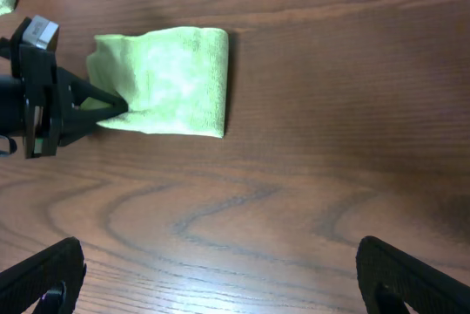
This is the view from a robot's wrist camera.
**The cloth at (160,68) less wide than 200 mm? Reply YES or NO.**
YES

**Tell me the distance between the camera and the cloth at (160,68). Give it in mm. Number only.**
315

